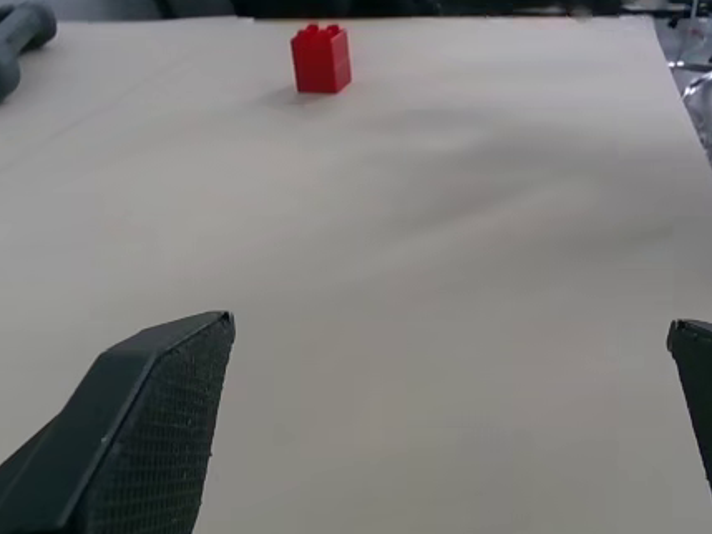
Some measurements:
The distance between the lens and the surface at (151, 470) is 7.1 cm.
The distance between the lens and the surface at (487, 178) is 34.5 cm.
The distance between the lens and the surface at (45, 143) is 46.4 cm.
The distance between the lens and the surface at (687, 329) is 9.3 cm.
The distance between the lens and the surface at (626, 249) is 27.9 cm.
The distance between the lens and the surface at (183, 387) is 8.0 cm.
